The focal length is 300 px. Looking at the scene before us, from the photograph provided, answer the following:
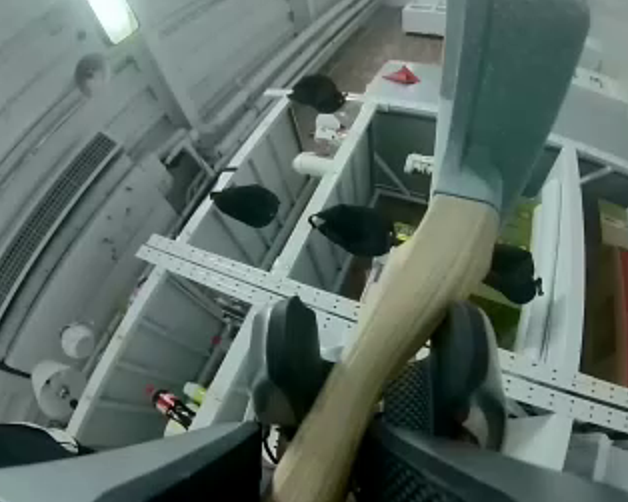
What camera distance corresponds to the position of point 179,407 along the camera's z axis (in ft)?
2.589

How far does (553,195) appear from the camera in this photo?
0.962 m

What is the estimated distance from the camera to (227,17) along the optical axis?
216.5cm

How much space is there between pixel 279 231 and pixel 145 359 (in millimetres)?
1004

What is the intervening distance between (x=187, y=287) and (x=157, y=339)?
0.774ft

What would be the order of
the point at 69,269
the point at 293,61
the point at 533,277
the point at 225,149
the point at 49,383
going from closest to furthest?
the point at 533,277 < the point at 49,383 < the point at 69,269 < the point at 225,149 < the point at 293,61

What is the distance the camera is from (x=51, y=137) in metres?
1.309

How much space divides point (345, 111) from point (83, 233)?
1.463 m

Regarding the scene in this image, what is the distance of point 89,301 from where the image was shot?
1.427 m

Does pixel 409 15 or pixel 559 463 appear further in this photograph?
pixel 409 15

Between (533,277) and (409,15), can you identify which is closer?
(533,277)

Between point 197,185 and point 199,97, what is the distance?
0.790 metres

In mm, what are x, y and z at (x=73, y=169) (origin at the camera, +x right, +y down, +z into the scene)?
(-1214, -438, 1284)

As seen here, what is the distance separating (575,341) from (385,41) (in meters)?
3.673

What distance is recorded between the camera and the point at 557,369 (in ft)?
1.986

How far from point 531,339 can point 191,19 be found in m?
2.771

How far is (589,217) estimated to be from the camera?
1.330m

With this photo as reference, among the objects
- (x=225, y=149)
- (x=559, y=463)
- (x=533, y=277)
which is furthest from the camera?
(x=225, y=149)

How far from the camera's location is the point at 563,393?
57.0 centimetres

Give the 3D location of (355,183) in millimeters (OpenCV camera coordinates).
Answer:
(195, -327, 1429)

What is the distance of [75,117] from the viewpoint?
4.604ft

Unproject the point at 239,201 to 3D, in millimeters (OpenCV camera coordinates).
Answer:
(-262, -177, 1043)
